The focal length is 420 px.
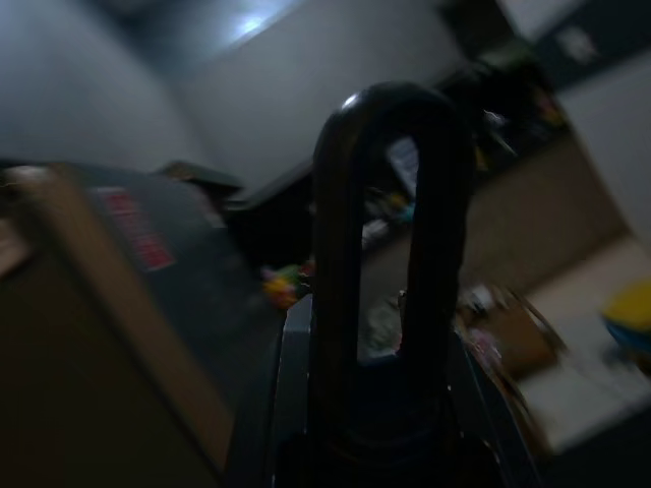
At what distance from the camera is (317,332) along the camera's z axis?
0.07 metres

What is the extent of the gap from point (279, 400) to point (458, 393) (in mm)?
32

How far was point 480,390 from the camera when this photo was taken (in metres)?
0.07

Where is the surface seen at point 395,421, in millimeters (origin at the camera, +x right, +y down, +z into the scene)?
(11, 30, 71)

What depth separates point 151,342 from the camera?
1.588 ft

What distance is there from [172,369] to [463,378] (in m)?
0.48

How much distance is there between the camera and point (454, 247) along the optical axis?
69mm

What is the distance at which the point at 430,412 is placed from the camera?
7.3cm

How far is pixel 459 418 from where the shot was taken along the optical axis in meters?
0.07

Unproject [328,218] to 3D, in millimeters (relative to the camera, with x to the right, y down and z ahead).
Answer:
(0, -4, 66)

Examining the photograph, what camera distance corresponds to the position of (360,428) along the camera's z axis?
0.07m

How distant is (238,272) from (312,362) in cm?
89.8

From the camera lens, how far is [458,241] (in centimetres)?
7.0

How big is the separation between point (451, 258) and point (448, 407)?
27mm

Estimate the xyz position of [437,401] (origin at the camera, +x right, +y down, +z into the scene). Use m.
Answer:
(0.019, 0.028, 0.074)

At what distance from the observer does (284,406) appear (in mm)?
68

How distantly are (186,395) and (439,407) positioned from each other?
0.48 m
